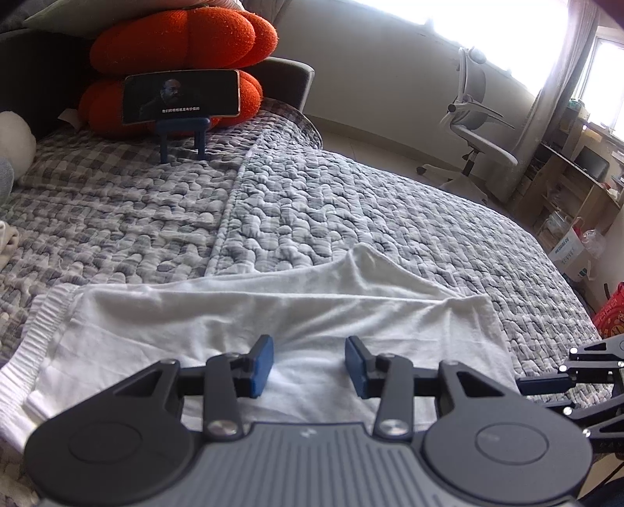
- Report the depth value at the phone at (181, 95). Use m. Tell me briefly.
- 0.309 m, roughly.
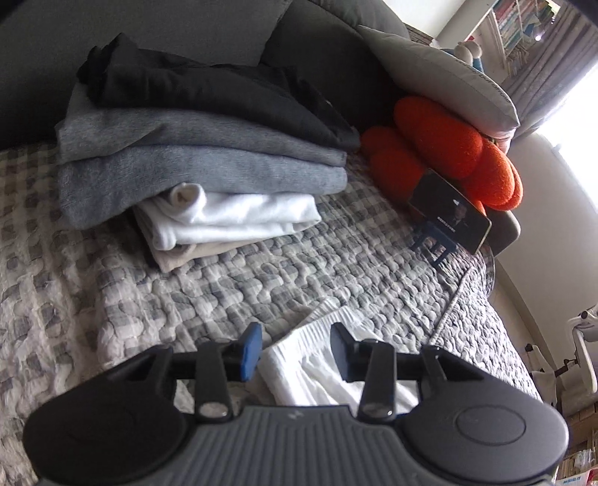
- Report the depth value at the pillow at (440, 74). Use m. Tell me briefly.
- 0.388 m, roughly.
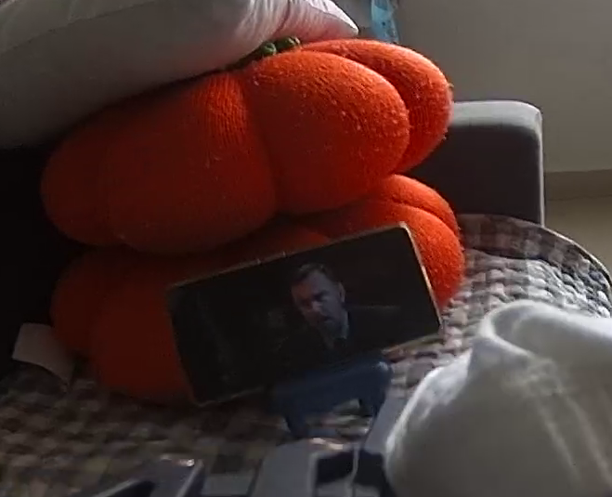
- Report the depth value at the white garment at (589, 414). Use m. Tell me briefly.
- 0.085 m, roughly.
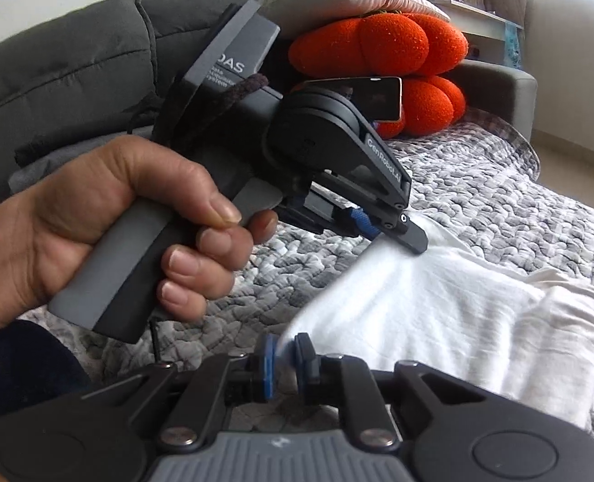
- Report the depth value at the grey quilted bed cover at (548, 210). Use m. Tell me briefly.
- 0.317 m, roughly.
